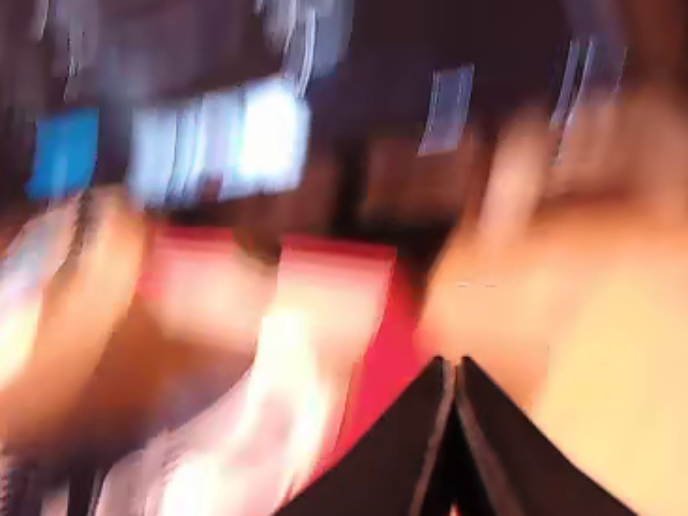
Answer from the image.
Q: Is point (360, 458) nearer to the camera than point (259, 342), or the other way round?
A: point (360, 458)
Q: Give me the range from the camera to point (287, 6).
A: approximately 50.7 centimetres
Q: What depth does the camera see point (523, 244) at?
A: approximately 60.5 centimetres
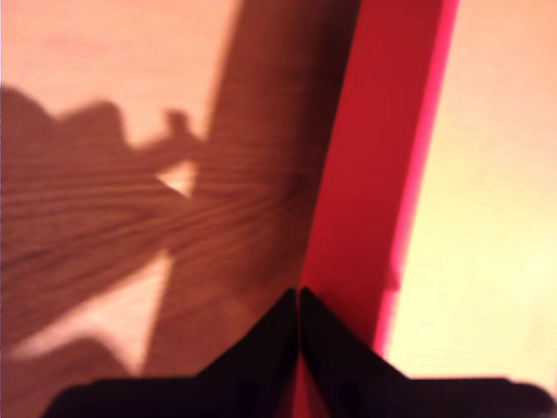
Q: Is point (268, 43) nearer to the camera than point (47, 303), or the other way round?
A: point (47, 303)
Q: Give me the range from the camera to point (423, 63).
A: approximately 11.0 centimetres
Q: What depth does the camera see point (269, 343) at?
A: approximately 9.4 centimetres
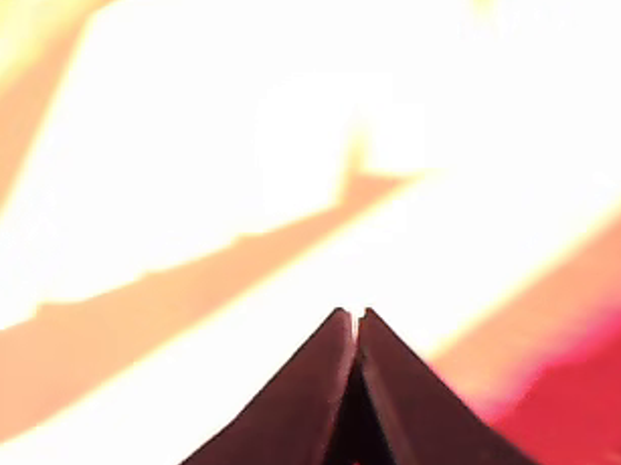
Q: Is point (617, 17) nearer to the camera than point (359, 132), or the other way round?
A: point (617, 17)
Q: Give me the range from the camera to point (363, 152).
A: approximately 20.7 centimetres
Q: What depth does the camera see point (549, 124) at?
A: approximately 17.6 centimetres
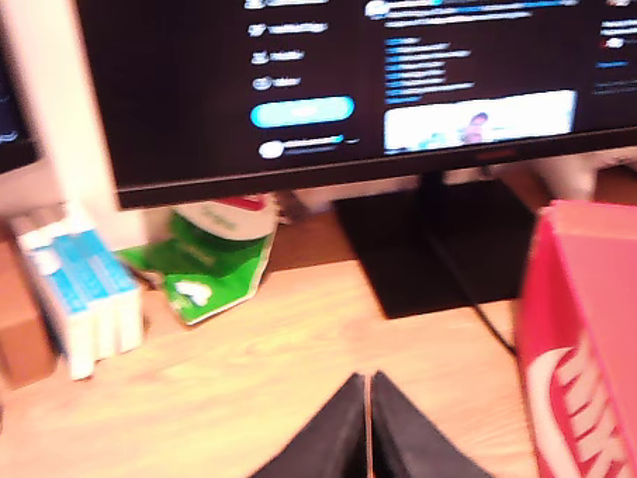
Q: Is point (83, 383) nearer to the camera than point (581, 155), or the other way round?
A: point (83, 383)
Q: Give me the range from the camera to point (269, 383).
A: approximately 44.8 centimetres
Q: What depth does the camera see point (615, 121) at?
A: approximately 49.0 centimetres
